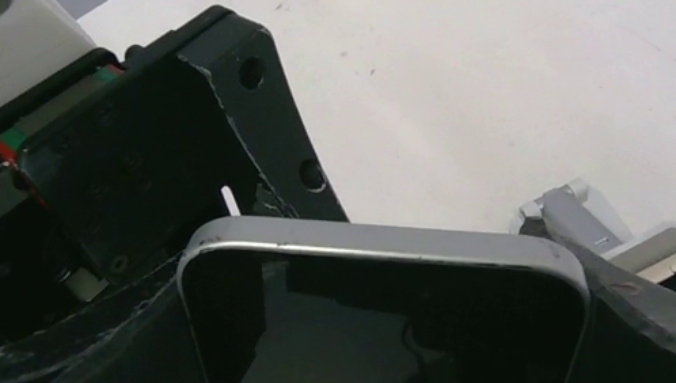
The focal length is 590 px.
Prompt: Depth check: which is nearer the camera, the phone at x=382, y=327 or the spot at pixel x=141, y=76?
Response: phone at x=382, y=327

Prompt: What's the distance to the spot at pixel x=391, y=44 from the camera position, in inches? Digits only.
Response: 19

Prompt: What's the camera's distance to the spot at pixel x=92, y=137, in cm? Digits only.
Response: 12

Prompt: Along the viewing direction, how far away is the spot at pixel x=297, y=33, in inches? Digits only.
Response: 21

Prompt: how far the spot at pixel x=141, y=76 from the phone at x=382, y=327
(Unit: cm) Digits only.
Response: 7

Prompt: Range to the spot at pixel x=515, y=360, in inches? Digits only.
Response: 4

